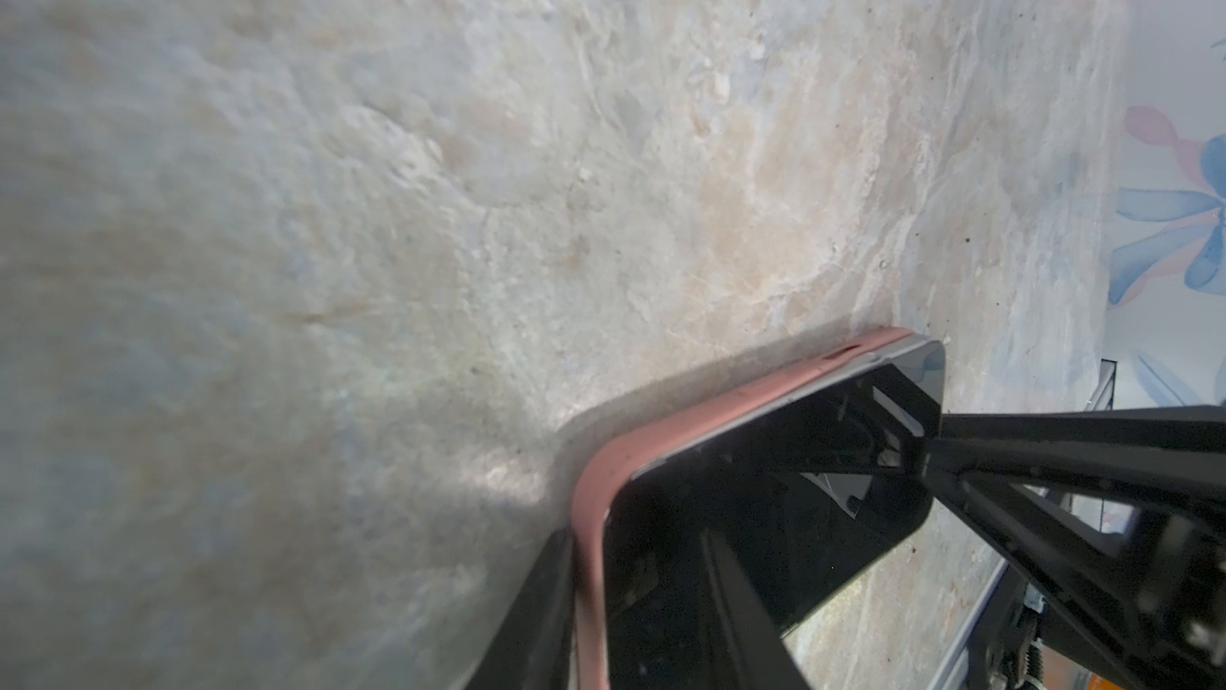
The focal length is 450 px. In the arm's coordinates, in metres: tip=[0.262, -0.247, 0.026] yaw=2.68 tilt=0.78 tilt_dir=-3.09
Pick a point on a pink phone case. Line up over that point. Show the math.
Pink phone case: pixel (638, 448)
Going straight down, the gripper lands at: (630, 553)
Error right in the picture ≈ 0.005 m
Error up in the picture ≈ 0.019 m
Picture right, in the arm's axes = (cos(yaw), sin(yaw)) = (cos(2.68), sin(2.68)) = (-0.895, 0.445)
Picture up, in the arm's axes = (-sin(yaw), cos(yaw)) = (-0.445, -0.895)
Move = error right × picture right + error up × picture up = 0.005 × (-0.895, 0.445) + 0.019 × (-0.445, -0.895) = (-0.013, -0.015) m
Goal = tip + move = (0.262, -0.247) + (-0.013, -0.015) = (0.249, -0.262) m
Length of the move = √((-0.013)² + (-0.015)²) = 0.01985 m
Already lined up (within 0.02 m)? 0.01985 < 0.02, so yes
